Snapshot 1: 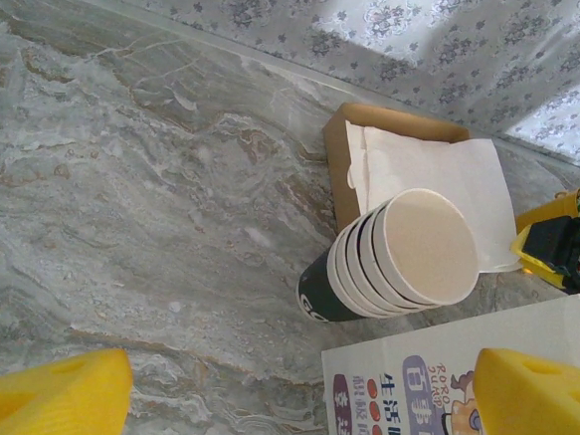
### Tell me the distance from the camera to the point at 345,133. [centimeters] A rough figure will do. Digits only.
47

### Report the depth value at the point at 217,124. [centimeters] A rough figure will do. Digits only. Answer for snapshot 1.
46

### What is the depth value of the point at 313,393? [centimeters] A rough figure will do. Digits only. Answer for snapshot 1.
38

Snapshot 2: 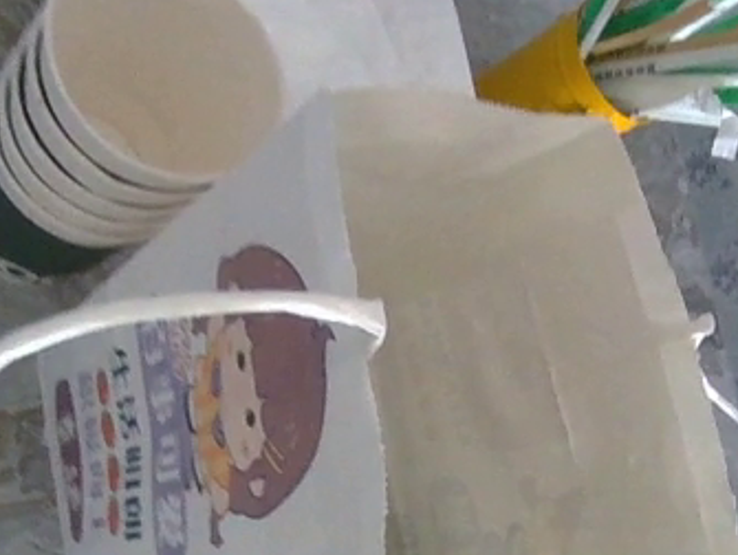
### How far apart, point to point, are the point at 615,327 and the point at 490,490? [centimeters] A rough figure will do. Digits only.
9

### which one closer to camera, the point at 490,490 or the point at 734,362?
point at 490,490

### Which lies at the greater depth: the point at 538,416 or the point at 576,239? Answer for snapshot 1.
point at 576,239

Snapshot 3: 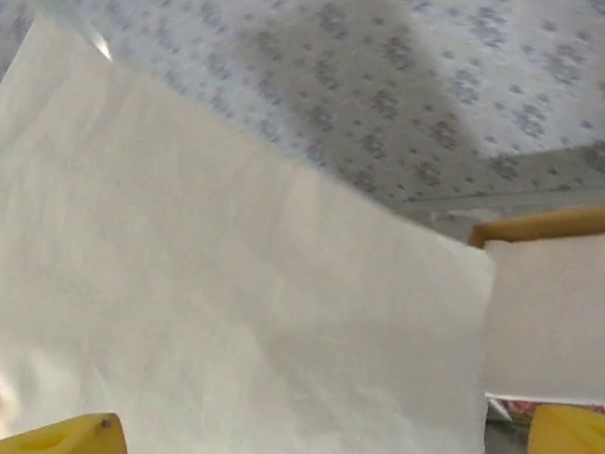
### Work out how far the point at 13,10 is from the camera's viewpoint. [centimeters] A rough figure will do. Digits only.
83

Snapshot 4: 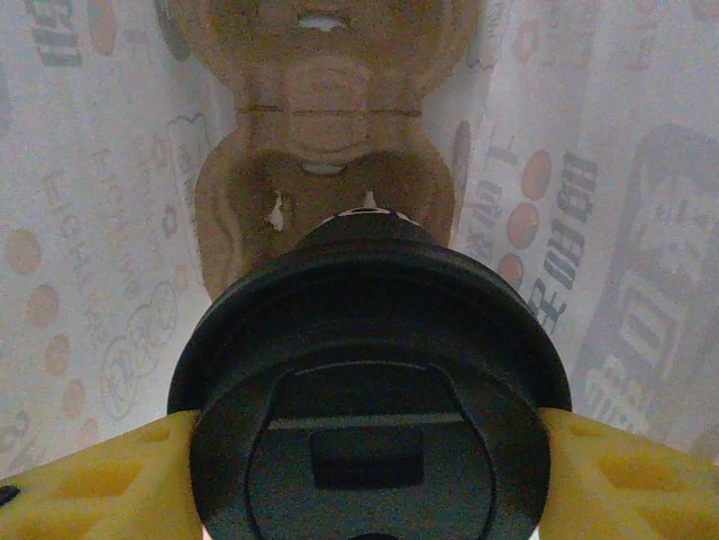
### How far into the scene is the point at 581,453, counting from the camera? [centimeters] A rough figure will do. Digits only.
7

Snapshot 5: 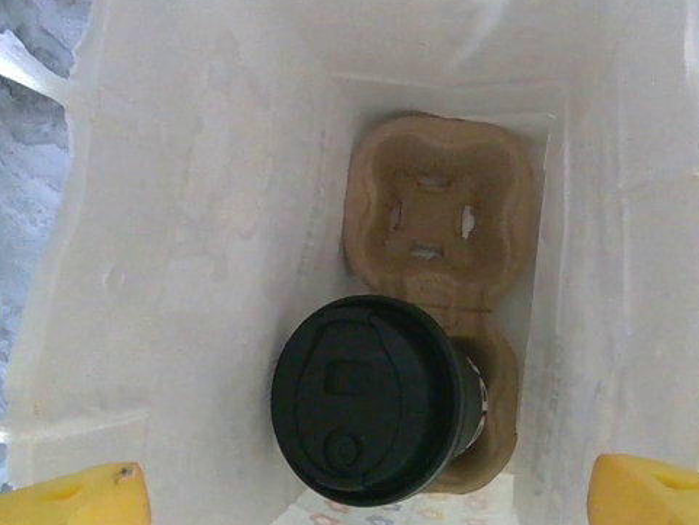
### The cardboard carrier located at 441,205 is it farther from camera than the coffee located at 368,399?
yep

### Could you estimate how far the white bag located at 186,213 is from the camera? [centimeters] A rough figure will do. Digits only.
17

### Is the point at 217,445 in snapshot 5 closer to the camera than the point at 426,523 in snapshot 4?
nope

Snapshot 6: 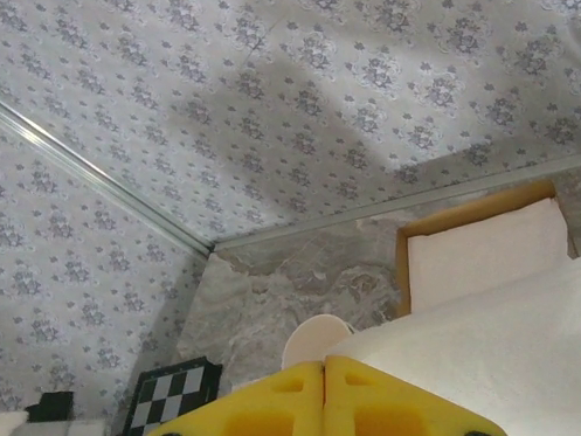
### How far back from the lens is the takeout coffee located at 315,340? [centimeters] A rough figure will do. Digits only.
49

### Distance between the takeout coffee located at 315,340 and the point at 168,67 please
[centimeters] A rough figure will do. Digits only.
44

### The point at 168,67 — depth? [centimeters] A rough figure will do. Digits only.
67

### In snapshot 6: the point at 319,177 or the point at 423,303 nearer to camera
point at 423,303

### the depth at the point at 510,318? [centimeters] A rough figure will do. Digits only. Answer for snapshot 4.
9

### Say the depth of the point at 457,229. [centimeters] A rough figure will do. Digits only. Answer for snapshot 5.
36

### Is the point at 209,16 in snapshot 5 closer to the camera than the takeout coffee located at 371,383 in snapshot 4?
nope

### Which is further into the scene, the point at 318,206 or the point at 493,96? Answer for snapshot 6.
point at 318,206

